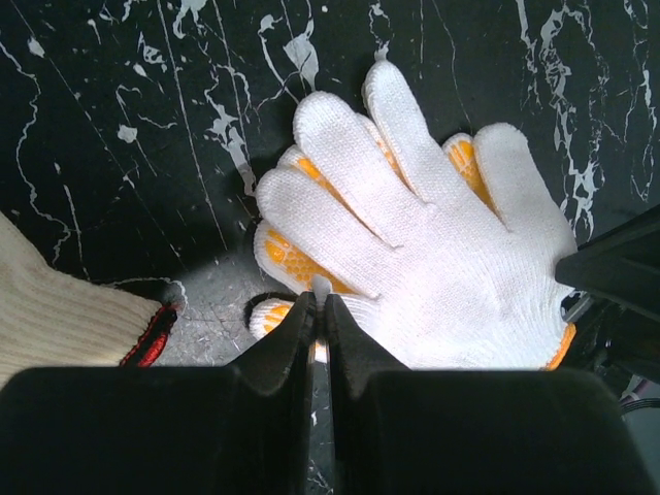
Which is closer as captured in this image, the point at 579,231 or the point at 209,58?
the point at 209,58

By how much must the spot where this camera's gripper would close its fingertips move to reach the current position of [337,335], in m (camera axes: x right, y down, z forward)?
(0.005, 0.002, -0.049)

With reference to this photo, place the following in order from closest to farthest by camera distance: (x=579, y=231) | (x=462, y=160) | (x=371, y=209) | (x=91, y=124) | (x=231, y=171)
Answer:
(x=91, y=124), (x=231, y=171), (x=371, y=209), (x=462, y=160), (x=579, y=231)

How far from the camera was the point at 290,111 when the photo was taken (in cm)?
17.7

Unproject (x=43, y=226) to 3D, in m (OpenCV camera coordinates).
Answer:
(-0.099, -0.009, 0.142)

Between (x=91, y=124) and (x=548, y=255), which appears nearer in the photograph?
(x=91, y=124)

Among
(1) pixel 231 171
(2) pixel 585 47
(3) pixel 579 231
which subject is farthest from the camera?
(3) pixel 579 231

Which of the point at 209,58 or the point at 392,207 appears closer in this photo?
the point at 209,58

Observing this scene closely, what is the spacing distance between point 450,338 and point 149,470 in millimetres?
218

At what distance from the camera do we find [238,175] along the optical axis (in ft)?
0.564

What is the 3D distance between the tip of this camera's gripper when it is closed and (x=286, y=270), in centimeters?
3.6

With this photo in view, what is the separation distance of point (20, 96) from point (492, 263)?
0.223m

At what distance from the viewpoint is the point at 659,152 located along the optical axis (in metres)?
0.341

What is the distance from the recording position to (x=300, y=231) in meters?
0.172

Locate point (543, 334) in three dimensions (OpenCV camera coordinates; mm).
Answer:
(138, 52, 249)

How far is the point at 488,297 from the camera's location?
0.231 m

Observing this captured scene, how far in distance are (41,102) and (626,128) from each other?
37.7 centimetres

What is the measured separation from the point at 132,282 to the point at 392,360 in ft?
0.385

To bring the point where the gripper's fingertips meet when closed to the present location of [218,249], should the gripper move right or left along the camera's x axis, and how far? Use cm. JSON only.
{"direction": "left", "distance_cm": 4.4}

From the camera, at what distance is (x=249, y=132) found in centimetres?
17.0

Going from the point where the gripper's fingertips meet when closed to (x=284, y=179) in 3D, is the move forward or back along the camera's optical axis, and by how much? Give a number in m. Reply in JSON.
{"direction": "forward", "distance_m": 0.020}

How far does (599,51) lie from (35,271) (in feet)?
1.143

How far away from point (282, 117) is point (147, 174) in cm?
6.1

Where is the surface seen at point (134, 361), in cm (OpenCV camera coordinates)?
(-7.0, 4.1, 15.0)

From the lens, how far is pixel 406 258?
0.205m

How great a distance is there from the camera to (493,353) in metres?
0.244

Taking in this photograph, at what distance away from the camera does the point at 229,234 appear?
17.5cm
